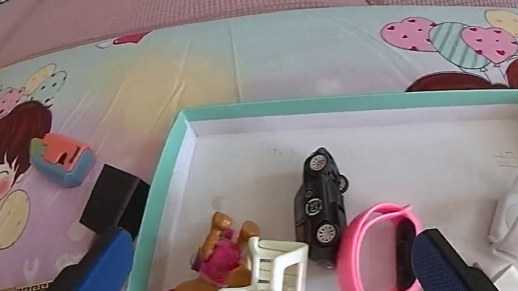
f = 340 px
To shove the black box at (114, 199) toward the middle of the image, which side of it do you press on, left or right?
left

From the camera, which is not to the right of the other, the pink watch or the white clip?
the white clip

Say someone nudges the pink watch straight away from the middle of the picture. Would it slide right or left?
right

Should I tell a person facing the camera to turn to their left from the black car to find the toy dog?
no

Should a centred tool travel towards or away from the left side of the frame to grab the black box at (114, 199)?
towards

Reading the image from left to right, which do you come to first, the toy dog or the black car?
the toy dog

